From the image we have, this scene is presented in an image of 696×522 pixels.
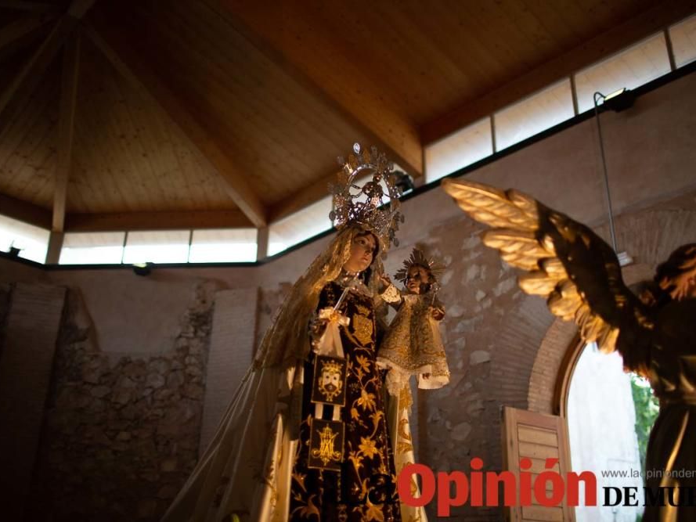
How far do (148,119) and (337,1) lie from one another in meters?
2.86

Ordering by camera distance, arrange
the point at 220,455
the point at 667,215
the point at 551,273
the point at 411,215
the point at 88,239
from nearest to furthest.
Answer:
the point at 551,273 < the point at 220,455 < the point at 667,215 < the point at 411,215 < the point at 88,239

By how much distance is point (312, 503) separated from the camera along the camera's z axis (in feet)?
11.8

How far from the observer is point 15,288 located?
840 cm

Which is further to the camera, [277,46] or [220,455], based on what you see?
[277,46]

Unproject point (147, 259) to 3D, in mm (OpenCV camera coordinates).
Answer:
(-2648, -21, 9433)

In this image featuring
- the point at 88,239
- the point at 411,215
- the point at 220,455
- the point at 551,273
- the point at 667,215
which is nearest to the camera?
the point at 551,273

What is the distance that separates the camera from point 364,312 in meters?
4.26

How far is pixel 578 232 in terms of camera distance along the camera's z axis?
2610mm

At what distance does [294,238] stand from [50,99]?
128 inches

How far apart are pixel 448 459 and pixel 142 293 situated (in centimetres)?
458

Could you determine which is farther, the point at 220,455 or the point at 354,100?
the point at 354,100

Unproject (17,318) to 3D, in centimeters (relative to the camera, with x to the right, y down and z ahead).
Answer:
(-381, 66, 826)

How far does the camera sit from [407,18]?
6.84 metres

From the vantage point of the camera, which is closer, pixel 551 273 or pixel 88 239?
pixel 551 273

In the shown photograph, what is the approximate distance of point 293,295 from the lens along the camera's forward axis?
165 inches

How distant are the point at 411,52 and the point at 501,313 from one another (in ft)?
9.36

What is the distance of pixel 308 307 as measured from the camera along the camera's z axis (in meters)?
4.08

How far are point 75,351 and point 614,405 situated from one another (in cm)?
766

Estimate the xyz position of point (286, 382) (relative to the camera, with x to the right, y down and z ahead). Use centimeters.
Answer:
(-33, 67, 391)

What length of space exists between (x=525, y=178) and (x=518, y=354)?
5.45 feet

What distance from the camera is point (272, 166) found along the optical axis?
8847 mm

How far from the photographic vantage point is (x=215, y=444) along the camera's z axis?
4132 mm
